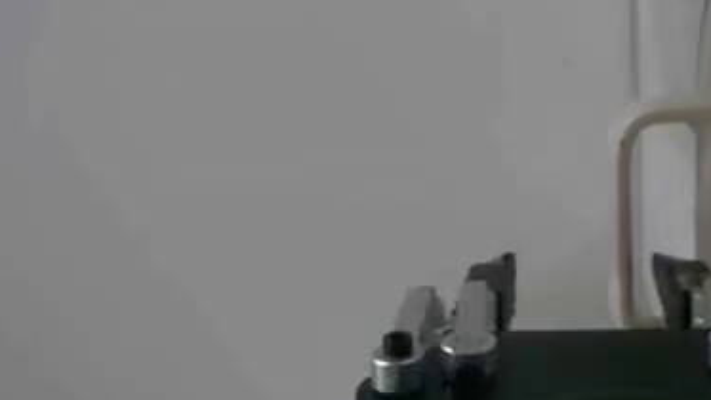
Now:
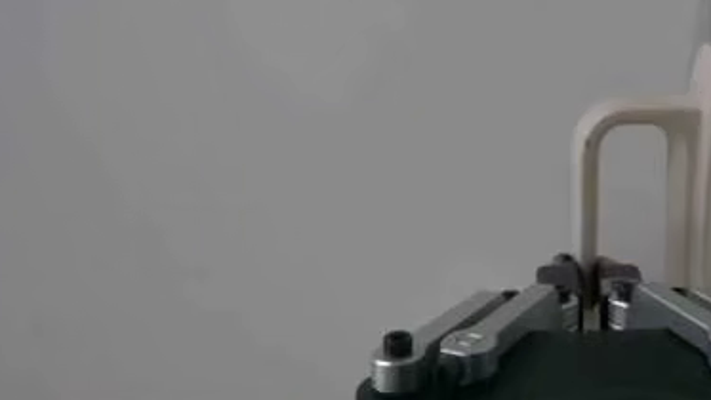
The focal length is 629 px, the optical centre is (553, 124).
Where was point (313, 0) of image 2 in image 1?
[158, 105]
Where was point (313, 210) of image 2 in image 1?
[173, 311]
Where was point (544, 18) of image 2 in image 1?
[383, 106]
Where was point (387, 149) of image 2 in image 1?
[243, 243]
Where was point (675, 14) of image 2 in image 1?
[505, 94]
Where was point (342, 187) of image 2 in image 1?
[200, 285]
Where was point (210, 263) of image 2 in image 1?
[67, 377]
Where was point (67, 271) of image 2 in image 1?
out of view
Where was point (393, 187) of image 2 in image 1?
[252, 281]
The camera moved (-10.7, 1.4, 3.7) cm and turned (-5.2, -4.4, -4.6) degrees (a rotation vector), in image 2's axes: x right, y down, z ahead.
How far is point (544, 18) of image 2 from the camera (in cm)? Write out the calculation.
Match in image 1: (383, 106)
Lens distortion: small
Corrected for the turn = (383, 106) rotated by (5.2, 4.4, 4.6) degrees = (437, 38)
Shift in x = 437 - 544 = -107 px
Pixels from centre = 437 - 553 = -116 px
Depth = (focal length × move right - pixels from centre × move ahead) / shift = (629 × (-10.7) - (-116) × 3.7) / (-107) = (-6730.3 - (-429.2)) / (-107) = -6301.1 / (-107) = 58.9 cm
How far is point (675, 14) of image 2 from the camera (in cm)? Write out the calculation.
Match in image 1: (505, 94)
Lens distortion: small
Corrected for the turn = (505, 94) rotated by (5.2, 4.4, 4.6) degrees = (558, 35)
Shift in x = 558 - 675 = -117 px
Pixels from centre = 558 - 553 = 5 px
Depth = (focal length × move right - pixels from centre × move ahead) / shift = (629 × (-10.7) - 5 × 3.7) / (-117) = (-6730.3 - 18.5) / (-117) = -6748.8 / (-117) = 57.7 cm
